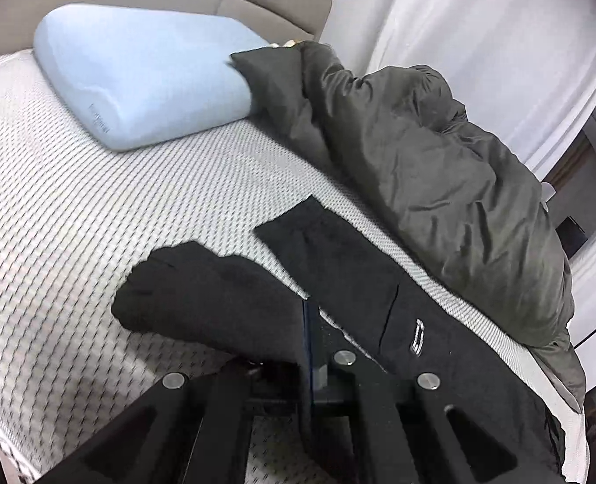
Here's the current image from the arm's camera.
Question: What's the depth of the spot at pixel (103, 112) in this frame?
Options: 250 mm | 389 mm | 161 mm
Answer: 250 mm

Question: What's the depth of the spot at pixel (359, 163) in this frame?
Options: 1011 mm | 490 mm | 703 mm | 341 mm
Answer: 490 mm

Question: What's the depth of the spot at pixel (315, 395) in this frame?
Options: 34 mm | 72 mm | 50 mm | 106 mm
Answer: 72 mm

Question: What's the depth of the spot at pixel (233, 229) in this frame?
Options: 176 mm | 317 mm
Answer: 317 mm

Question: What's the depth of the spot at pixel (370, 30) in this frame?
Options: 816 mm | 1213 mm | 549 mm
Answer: 1213 mm

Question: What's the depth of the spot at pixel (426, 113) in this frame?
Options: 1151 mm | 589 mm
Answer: 589 mm

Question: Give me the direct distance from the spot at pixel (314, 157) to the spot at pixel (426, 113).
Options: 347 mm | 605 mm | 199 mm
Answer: 347 mm

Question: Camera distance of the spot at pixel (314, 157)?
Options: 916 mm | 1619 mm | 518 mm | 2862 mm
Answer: 518 mm

